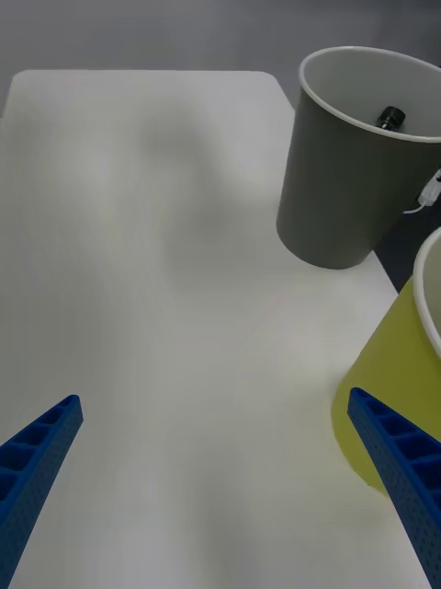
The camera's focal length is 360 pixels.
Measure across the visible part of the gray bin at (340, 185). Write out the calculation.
Actual size ≈ 28.4 cm
Edges: (347, 266), (380, 50)
Size in pixels = sqrt((380 - 347)^2 + (266 - 50)^2) = 219 px
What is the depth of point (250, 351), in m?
0.45
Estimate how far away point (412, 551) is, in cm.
34.4
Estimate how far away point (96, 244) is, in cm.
52.7
